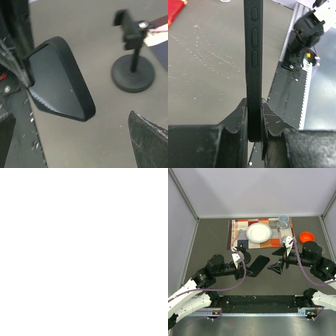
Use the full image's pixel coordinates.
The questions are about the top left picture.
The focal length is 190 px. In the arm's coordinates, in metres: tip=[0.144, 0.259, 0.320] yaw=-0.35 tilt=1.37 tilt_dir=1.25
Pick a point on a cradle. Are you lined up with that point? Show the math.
Cradle: at (128, 23)
Spot straight below the gripper: (74, 122)
Error right in the image ≈ 0.083 m
Error up in the image ≈ 0.219 m
Image right, in the arm's axes = (cos(yaw), sin(yaw)) = (cos(-0.35), sin(-0.35)) = (0.939, -0.343)
Image up, in the arm's axes = (-sin(yaw), cos(yaw)) = (0.343, 0.939)
Move = error right × image right + error up × image up = 0.083 × (0.939, -0.343) + 0.219 × (0.343, 0.939) = (0.153, 0.177) m
Target = tip + move = (0.144, 0.259) + (0.153, 0.177) = (0.297, 0.436) m
Distance to move = √(0.153² + 0.177²) = 0.234 m
Lined up (within 0.02 m)? 0.234 ≥ 0.02, so no
